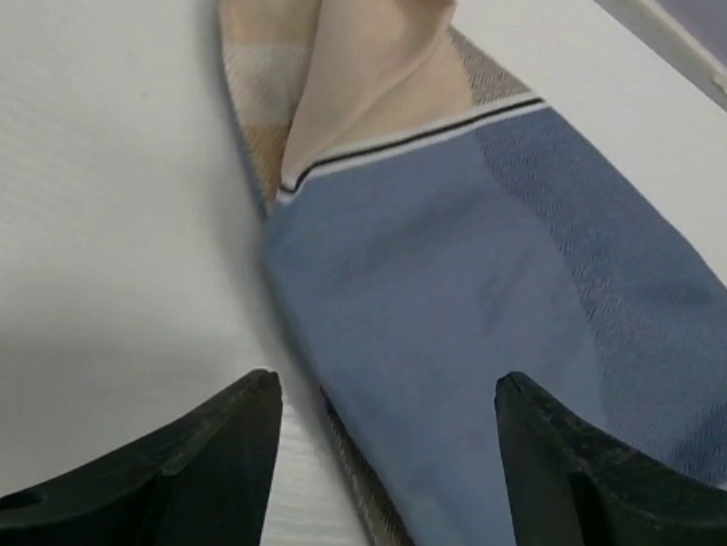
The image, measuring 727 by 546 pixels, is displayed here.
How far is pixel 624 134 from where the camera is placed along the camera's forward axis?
1.043 feet

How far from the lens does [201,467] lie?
97mm

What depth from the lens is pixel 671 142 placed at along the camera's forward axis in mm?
338

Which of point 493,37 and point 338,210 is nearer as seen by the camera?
point 338,210

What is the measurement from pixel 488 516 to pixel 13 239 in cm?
18.3

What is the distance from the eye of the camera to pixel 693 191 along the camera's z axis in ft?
1.13

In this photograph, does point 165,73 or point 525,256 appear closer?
point 165,73

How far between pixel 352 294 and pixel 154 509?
0.15 meters

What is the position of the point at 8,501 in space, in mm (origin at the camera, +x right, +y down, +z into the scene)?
(-44, 29, 81)

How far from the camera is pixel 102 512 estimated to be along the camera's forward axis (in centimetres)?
7.1

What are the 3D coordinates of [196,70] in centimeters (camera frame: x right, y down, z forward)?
(-5.3, -6.5, 21.2)

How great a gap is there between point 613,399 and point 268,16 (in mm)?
213

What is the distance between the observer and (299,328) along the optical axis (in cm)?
21.2

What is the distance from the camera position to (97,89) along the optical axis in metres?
0.20

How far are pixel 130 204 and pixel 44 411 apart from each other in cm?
6.4

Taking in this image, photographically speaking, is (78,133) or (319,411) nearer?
(78,133)

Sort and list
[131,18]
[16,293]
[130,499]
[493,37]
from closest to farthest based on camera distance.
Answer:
[130,499] → [16,293] → [131,18] → [493,37]

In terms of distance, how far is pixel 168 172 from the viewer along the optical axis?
0.20 meters

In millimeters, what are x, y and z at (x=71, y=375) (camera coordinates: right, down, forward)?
(-82, 29, 183)

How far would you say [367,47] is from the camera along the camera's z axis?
0.780 ft

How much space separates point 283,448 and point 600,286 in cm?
16.5

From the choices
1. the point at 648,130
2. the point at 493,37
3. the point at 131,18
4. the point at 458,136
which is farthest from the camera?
the point at 648,130

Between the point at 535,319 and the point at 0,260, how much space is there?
19.3cm
